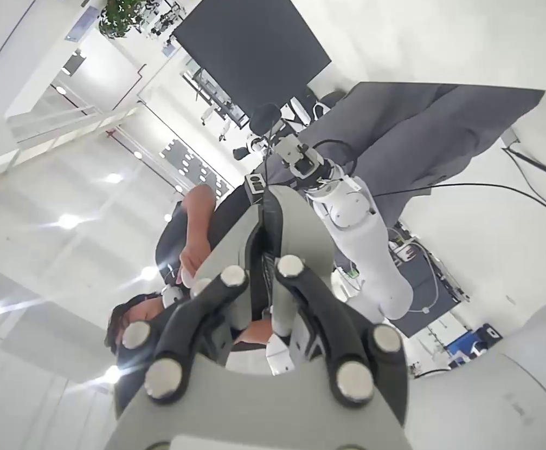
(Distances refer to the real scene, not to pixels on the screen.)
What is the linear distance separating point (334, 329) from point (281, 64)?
1639 mm

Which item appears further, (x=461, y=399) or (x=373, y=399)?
(x=461, y=399)

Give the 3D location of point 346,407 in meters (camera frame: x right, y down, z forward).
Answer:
(0.016, 0.039, 0.059)

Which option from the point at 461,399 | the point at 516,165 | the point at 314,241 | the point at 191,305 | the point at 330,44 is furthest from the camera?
the point at 516,165

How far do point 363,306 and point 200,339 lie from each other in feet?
2.109

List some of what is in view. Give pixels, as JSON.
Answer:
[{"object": "black zip tie", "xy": [266, 175]}]

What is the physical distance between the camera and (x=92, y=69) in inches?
175.65

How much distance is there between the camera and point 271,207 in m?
0.115

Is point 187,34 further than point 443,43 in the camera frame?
Yes

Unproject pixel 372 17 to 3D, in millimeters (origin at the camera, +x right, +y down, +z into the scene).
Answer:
(138, -280, 330)

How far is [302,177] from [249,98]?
1.257m

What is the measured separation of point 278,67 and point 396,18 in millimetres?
1299

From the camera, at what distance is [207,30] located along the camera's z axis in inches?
52.20

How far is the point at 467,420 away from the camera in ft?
1.062

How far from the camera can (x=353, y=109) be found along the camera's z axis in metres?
0.688

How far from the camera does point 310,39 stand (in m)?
1.364

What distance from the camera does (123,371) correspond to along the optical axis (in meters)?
0.066

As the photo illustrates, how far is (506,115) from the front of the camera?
64.7cm
